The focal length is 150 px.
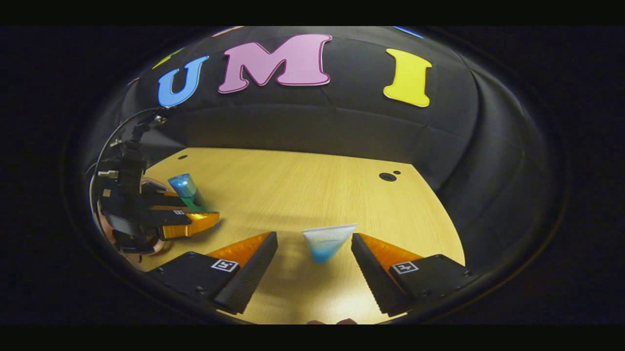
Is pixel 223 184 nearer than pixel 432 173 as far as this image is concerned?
Yes

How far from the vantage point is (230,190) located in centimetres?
32.1

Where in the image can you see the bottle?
(187, 191)

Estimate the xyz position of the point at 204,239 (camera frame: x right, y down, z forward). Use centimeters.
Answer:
(-20.2, 11.1, 19.8)

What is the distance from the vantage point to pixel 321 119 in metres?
0.431

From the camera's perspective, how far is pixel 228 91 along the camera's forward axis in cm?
33.4

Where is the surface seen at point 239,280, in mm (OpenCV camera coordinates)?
(-42, 61, 59)

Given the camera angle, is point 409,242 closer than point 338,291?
No

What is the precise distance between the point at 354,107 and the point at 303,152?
0.858 feet

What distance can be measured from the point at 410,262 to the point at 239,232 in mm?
254

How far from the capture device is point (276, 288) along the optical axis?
0.148 meters

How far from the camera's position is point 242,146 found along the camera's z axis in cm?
54.5

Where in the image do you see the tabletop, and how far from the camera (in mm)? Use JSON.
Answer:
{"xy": [317, 185], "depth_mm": 353}

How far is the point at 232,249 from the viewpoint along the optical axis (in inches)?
3.84

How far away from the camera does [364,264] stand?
102mm

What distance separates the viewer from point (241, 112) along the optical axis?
0.419 meters

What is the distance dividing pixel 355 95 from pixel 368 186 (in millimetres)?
314

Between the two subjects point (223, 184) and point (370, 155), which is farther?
point (370, 155)

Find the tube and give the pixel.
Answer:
[328, 243]

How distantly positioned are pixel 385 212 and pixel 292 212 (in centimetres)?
19.7
